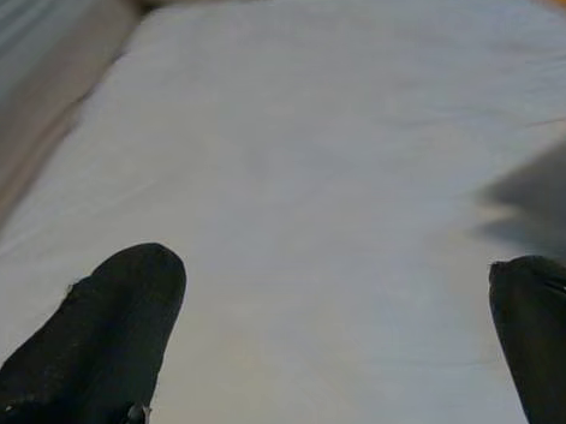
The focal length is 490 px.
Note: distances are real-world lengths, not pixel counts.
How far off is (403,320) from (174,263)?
0.250m

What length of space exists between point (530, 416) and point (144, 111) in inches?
24.51

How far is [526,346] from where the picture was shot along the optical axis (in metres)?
0.084

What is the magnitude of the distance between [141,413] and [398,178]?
398 millimetres

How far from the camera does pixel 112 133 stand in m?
0.601

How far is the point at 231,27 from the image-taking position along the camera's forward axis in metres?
0.870

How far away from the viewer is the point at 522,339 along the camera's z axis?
86 millimetres

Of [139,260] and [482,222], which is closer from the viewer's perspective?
[139,260]

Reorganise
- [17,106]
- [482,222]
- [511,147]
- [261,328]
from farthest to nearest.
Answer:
[17,106] → [511,147] → [482,222] → [261,328]

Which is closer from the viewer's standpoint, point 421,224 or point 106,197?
point 421,224

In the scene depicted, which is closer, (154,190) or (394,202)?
(394,202)

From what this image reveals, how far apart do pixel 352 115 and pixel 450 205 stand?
19.3 cm

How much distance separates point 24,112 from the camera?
58.8 cm

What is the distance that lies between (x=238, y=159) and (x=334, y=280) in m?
0.204

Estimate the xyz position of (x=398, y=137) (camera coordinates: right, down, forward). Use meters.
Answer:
(0.119, -0.077, 0.506)

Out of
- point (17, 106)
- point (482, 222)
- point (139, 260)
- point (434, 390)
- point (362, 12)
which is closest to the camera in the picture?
point (139, 260)

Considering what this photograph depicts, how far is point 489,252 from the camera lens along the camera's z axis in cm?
35.7

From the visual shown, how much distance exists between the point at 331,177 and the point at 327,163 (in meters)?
0.025

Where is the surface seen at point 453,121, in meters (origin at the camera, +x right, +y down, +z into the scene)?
(0.182, -0.096, 0.519)

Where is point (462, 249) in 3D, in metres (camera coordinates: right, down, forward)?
(0.136, 0.028, 0.365)

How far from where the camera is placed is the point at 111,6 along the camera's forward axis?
899mm

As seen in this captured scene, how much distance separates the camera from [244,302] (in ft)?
1.147

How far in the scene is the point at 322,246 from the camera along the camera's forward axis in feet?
1.267
